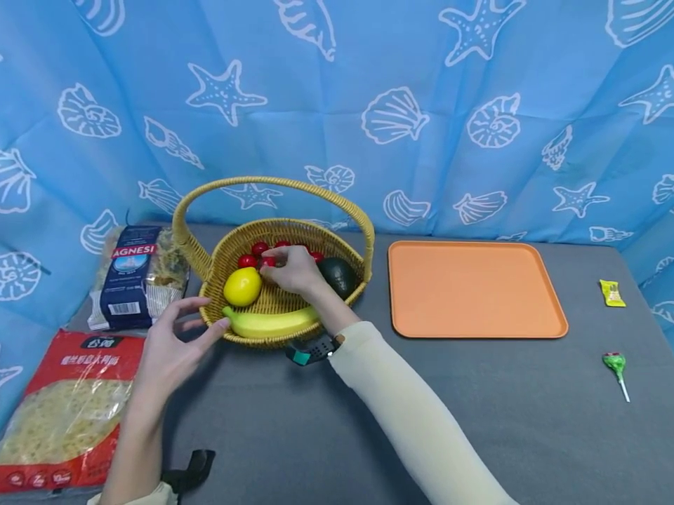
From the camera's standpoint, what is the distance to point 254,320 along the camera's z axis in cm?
54.6

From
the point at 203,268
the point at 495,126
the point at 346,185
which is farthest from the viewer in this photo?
the point at 346,185

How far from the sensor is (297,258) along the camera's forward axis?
20.33 inches

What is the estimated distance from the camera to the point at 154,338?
17.36 inches

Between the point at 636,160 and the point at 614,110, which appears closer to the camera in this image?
the point at 614,110

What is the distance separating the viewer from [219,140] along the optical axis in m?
0.534

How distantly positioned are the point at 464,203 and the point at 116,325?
62.4 cm

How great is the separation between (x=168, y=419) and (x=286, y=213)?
0.421 metres

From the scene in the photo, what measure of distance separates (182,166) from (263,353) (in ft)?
1.227

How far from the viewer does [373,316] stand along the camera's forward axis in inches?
22.49

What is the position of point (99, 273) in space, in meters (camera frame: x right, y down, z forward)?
(-0.390, 0.039, 0.600)

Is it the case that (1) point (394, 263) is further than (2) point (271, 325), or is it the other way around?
(1) point (394, 263)

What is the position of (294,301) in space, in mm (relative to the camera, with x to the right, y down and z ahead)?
(-70, 91, 576)

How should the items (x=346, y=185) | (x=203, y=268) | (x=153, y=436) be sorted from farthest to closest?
1. (x=346, y=185)
2. (x=203, y=268)
3. (x=153, y=436)

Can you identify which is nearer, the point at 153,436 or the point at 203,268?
the point at 153,436

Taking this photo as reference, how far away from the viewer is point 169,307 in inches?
18.91

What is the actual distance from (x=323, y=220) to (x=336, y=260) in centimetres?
14.2

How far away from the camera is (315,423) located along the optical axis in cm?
47.4

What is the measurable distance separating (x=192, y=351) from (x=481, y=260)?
50.1cm

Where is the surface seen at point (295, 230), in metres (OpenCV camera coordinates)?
(-0.076, -0.046, 0.636)

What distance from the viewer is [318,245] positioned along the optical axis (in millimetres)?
631

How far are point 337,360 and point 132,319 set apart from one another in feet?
1.177

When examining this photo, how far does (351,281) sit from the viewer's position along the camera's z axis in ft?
1.836
